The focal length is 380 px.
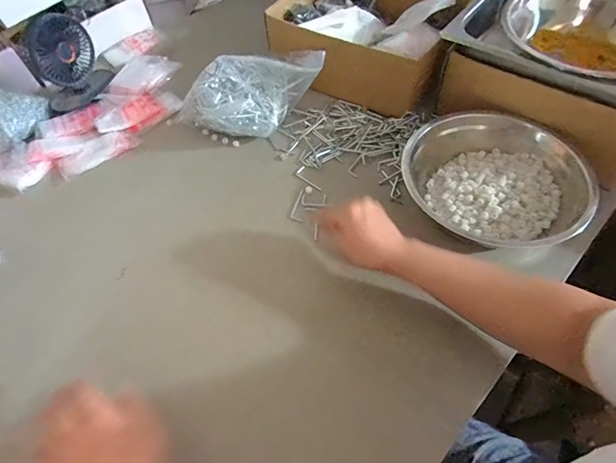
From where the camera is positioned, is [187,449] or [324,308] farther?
[324,308]

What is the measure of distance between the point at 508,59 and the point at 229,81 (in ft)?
1.467

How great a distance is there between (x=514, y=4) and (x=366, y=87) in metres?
0.252

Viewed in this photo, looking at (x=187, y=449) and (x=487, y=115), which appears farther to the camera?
(x=487, y=115)

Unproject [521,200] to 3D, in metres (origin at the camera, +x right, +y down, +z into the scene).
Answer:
(0.309, -0.044, 0.549)

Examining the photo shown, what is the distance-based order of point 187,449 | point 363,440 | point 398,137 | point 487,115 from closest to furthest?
1. point 187,449
2. point 363,440
3. point 487,115
4. point 398,137

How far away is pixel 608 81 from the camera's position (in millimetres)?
487

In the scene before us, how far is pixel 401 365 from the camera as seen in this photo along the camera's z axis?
48.0cm

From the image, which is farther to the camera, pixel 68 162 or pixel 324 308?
pixel 68 162

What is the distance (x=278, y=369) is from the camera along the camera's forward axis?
0.477m

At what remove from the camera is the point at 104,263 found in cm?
56.6

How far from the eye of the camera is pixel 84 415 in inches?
14.51

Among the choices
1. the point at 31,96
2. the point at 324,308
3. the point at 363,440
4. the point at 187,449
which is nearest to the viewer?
the point at 187,449

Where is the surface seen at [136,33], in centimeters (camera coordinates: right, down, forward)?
(-39.9, -45.8, 88.1)

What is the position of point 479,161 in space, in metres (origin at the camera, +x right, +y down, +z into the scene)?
(0.265, -0.108, 0.588)

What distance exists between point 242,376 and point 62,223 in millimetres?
389

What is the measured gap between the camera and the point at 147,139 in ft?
2.242

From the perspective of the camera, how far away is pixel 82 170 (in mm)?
660

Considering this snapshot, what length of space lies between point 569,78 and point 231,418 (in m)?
0.608

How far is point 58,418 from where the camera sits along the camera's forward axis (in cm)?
35.7

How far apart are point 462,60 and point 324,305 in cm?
43.7

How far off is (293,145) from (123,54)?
1.662ft

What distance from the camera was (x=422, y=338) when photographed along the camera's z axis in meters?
0.483
